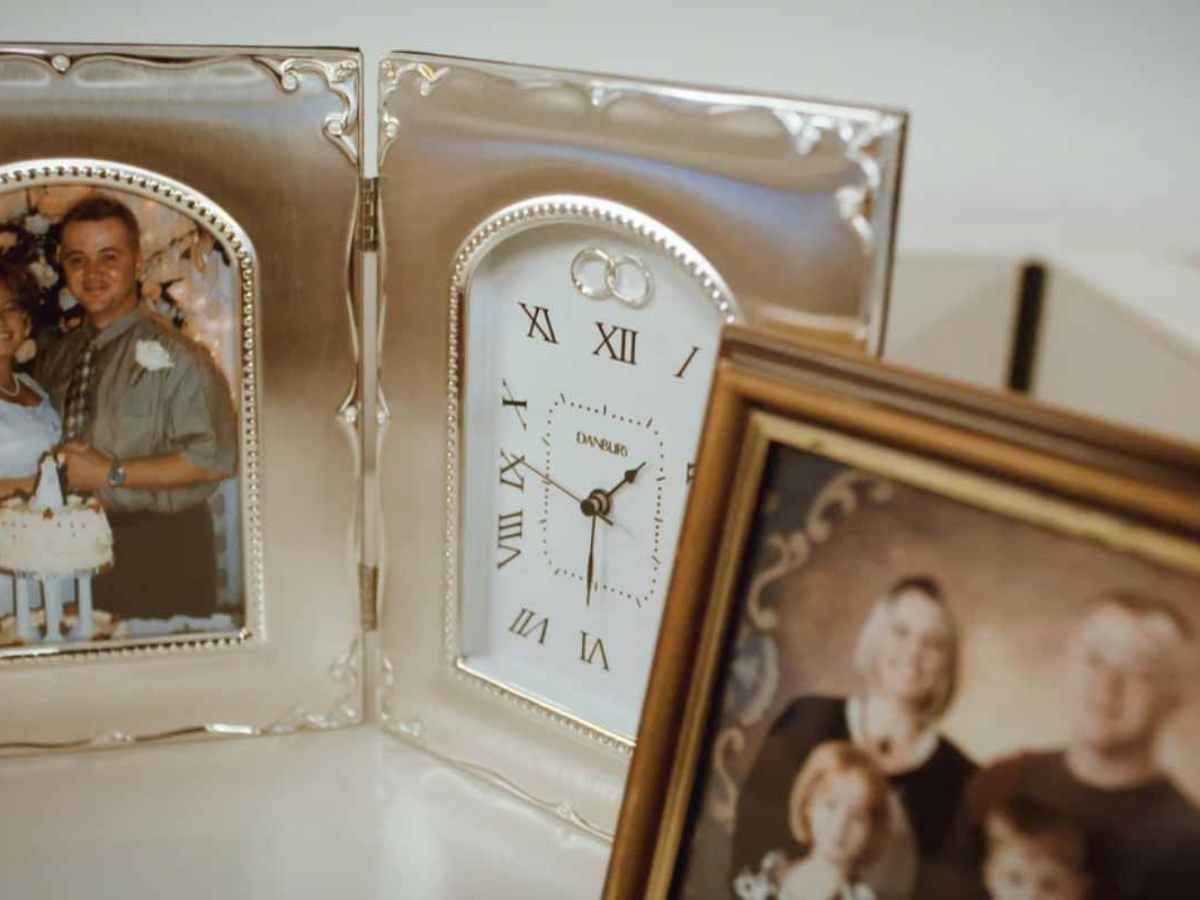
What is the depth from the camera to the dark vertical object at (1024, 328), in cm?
53.6
